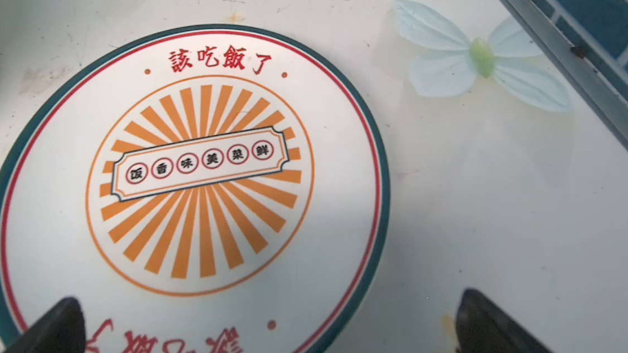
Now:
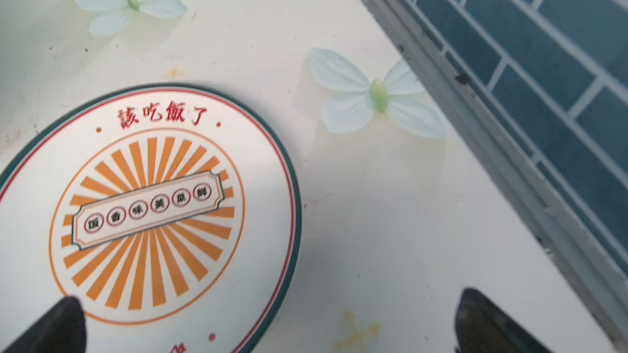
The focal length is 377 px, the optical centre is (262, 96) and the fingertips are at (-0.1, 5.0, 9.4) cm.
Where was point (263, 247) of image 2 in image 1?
[336, 222]
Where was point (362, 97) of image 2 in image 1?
[460, 57]
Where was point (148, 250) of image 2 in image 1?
[197, 210]
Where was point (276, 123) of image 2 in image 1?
[355, 78]
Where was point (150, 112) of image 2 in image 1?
[205, 57]
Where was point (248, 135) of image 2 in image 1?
[320, 88]
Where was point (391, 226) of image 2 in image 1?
[504, 215]
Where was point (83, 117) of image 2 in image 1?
[129, 57]
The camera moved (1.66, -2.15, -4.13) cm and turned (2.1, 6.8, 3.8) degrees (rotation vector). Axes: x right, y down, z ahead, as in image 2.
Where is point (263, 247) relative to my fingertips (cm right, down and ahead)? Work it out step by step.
Same point in image 1: (336, 222)
Lens distortion: small
Without the rotation = (336, 222) rotated by (-2.1, -6.8, -3.8) degrees = (300, 232)
Shift in x = 300 − 263 = 37 px
Pixels from centre = 300 − 262 = 38 px
Depth = (focal length × move right − pixels from centre × move ahead) ÷ shift = (377 × 1.66 − 38 × (-4.13)) ÷ 37 = (625.82 − (-156.94)) ÷ 37 = 782.76 ÷ 37 = 21.2 cm
Right of the camera ≈ 0.0 cm
Down from the camera ≈ 8.0 cm
From the fingertips = (right, down, depth) − fingertips = (0.0, 8.0, 21.2) − (-0.1, 5.0, 9.4) = (0.1, 3.0, 11.8) cm
Would the fingertips close on that exact spot? no
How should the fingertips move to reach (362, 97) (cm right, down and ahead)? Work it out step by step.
Same point in image 1: (460, 57)
Lens distortion: small
Without the rotation = (460, 57) rotated by (-2.1, -6.8, -3.8) degrees = (403, 62)
Shift in x = 403 − 362 = 41 px
Pixels from centre = 403 − 262 = 141 px
Depth = (focal length × move right − pixels from centre × move ahead) ÷ shift = (377 × 1.66 − 141 × (-4.13)) ÷ 41 = (625.82 − (-582.33)) ÷ 41 = 1208.15 ÷ 41 = 29.5 cm
Right of the camera = (x − centre x) × depth ÷ focal length = (362 − 262) × 29.5 ÷ 377 = 7.8 cm
Down from the camera = (y − centre y) × depth ÷ focal length = (97 − 96) × 29.5 ÷ 377 = 0.1 cm
From the fingertips = (right, down, depth) − fingertips = (7.8, 0.1, 29.5) − (-0.1, 5.0, 9.4) = (7.9, -4.9, 20.1) cm
Would the fingertips close on that exact spot? no
